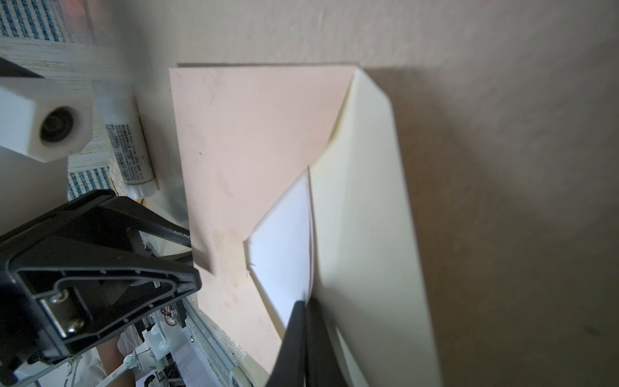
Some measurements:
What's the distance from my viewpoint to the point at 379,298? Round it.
~0.07 metres
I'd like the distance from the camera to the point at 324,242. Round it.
~0.07 metres
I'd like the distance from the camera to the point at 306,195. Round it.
~0.07 metres
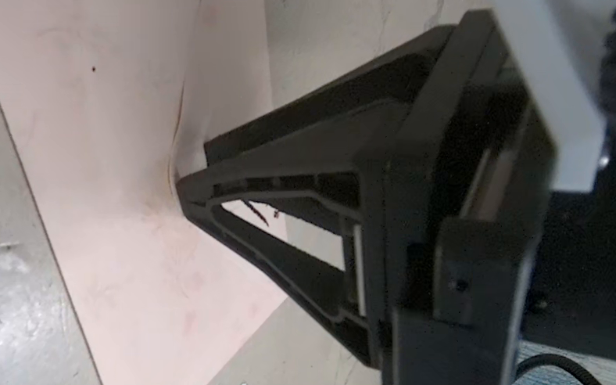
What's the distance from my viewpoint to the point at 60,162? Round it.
~0.13 metres
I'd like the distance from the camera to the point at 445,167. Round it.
~0.12 metres
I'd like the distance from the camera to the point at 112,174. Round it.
~0.15 metres
